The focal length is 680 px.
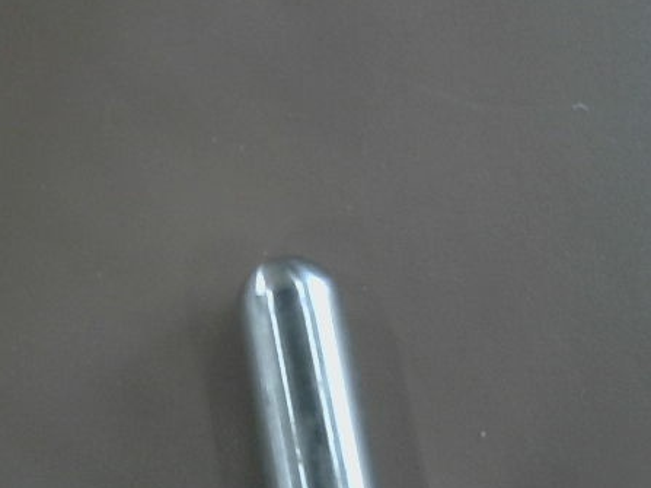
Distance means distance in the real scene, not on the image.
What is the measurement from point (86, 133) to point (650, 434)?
157mm

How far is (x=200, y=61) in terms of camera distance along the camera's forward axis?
17.4 centimetres

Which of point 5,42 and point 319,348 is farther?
point 5,42

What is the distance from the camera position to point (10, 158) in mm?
172

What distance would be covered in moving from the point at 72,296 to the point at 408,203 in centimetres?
8.7

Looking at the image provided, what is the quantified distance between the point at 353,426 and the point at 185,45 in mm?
104

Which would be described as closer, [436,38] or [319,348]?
[319,348]

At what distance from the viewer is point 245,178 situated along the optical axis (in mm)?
170

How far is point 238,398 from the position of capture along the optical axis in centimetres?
16.4

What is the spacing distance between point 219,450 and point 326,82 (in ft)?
0.314

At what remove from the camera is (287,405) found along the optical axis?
15.1 cm

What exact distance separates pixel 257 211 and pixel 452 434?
0.072 metres

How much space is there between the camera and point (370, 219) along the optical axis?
0.555ft

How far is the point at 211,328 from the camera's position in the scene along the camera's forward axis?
16.6 centimetres

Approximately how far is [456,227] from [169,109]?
0.078 m

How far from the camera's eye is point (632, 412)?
16.3 cm

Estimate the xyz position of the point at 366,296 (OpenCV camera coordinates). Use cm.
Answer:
(1.0, 1.3, 16.7)

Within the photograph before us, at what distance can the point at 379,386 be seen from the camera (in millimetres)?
165

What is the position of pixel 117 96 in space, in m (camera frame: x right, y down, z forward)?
(-0.054, -0.038, 0.173)

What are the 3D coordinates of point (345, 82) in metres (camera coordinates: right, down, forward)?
(0.005, -0.041, 0.173)
